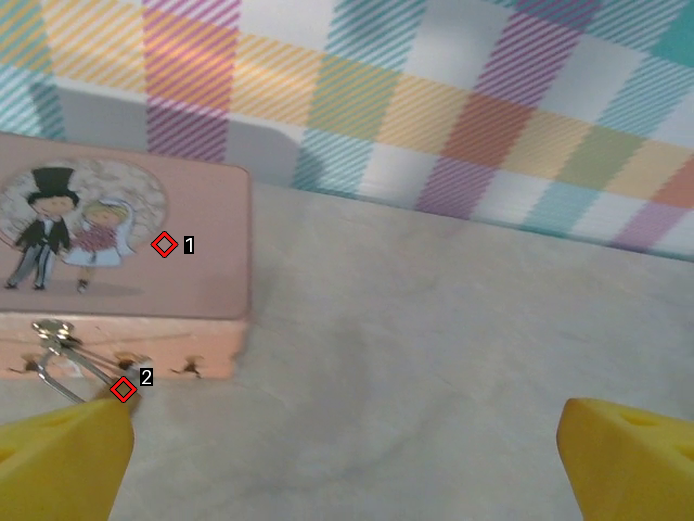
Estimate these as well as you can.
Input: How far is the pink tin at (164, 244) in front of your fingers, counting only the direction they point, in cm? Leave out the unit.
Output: 22.1
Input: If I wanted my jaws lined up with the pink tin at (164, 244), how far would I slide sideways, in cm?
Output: left: 13.1
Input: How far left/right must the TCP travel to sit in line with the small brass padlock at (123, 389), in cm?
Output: left: 15.5
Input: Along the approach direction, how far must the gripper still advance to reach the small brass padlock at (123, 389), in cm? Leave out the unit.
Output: 16.3
